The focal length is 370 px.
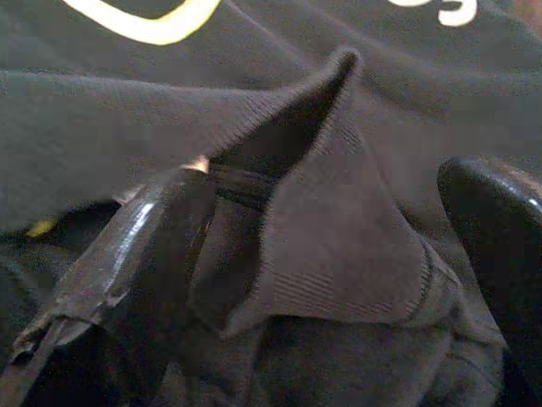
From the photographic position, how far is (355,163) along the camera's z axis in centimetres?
10.8

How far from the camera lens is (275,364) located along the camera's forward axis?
10.5 cm

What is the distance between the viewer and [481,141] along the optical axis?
0.476 ft

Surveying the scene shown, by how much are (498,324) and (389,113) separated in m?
0.09

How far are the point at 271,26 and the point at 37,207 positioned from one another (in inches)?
4.11

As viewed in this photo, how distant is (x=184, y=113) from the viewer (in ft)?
0.33

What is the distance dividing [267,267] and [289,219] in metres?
0.01

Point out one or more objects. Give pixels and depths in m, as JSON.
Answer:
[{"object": "dark bar", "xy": [241, 185], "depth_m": 0.109}]

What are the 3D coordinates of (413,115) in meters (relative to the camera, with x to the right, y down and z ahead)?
(0.056, -0.034, 0.145)

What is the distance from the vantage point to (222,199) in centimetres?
11.2

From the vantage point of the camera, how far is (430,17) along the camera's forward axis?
6.60 inches

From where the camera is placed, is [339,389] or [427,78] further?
[427,78]

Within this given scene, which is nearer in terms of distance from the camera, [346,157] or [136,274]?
[136,274]

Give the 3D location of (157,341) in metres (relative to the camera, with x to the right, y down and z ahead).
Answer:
(-0.020, 0.024, 0.067)

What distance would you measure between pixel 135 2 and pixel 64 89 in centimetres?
5.4

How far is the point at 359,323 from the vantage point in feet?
0.36

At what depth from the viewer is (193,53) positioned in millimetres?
128

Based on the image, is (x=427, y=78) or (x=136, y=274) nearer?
(x=136, y=274)
